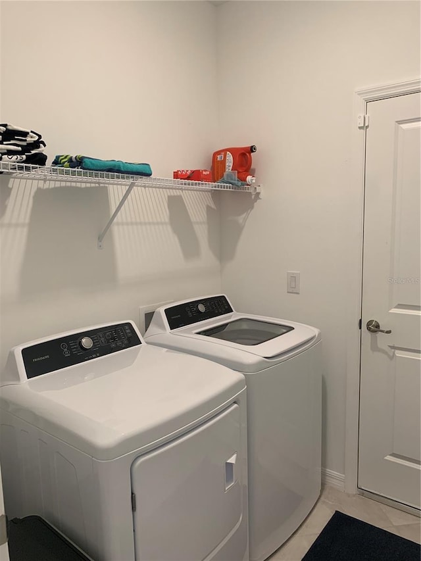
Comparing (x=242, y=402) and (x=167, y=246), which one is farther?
(x=167, y=246)

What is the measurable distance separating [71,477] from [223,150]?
6.15 feet

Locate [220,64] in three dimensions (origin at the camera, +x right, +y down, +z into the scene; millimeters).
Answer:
(58, -1312, 2627)

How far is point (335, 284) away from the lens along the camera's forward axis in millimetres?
2303

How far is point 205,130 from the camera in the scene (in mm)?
2590

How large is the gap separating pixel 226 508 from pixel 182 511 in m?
0.27

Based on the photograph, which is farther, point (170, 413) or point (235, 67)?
point (235, 67)

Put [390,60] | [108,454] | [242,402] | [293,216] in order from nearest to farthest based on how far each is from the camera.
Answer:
[108,454]
[242,402]
[390,60]
[293,216]

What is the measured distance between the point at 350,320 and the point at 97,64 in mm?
1754

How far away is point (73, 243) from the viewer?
1.93 metres

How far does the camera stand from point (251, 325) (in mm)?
2301

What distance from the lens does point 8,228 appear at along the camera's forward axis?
169cm

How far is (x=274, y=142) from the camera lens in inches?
96.3

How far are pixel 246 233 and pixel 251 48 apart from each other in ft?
3.47

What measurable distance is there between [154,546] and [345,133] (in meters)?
1.98

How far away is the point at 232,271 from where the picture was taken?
8.89 feet

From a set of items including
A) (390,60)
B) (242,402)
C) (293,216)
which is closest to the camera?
(242,402)

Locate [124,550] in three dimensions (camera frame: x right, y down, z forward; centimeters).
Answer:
(-24, 77, 123)

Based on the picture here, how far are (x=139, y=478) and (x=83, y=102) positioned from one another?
1563mm

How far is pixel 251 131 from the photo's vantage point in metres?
2.53

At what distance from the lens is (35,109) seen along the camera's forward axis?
1.75 m

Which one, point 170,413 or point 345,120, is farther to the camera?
point 345,120

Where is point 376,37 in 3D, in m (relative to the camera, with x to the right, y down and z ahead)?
(0.78, -1.15, 2.04)
